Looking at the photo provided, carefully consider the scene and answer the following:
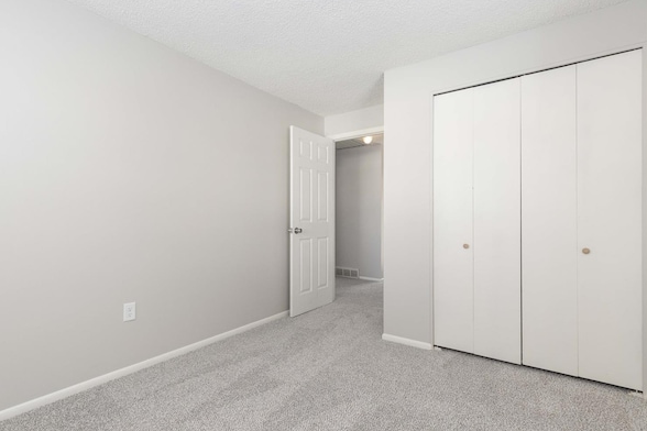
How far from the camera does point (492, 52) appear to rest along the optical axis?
2.41m

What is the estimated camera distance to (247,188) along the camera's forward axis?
311 centimetres

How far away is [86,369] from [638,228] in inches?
131

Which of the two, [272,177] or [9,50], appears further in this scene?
[272,177]

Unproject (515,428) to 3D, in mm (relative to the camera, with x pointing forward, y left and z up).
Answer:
(1646, -922, -1024)

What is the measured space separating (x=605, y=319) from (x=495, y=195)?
97cm

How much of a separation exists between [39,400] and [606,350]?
10.6ft

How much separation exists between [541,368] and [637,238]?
3.27 feet

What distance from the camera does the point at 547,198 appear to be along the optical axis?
224 cm

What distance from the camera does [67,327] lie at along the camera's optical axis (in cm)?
191

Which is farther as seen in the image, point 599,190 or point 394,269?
point 394,269

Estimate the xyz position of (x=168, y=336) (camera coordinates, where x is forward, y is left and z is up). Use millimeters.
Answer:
(2443, 1135, -891)

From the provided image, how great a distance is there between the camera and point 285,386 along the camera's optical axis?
203 centimetres

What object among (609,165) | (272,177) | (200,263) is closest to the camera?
(609,165)

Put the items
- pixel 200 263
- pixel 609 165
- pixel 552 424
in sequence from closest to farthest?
1. pixel 552 424
2. pixel 609 165
3. pixel 200 263

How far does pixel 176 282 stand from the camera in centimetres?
250

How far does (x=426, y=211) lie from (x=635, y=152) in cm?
125

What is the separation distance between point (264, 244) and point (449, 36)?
2.31m

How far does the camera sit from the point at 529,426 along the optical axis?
166 cm

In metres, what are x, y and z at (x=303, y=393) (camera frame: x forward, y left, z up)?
(1.96, 0.12, -1.03)

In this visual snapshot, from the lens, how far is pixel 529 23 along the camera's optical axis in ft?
7.20

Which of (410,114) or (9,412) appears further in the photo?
(410,114)

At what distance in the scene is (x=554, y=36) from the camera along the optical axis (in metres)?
2.19
